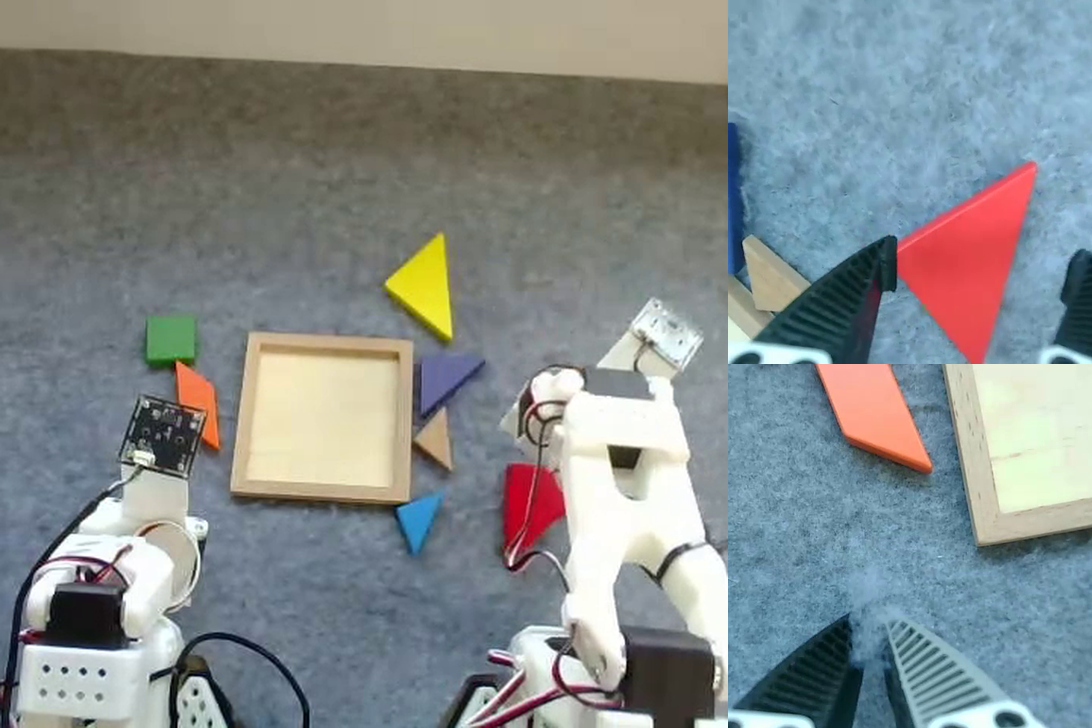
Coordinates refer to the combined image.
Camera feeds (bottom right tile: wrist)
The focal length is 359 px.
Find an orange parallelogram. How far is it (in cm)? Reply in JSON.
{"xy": [873, 407], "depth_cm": 12.8}
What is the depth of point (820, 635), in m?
0.110
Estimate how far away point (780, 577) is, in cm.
13.7
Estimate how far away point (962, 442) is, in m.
0.124
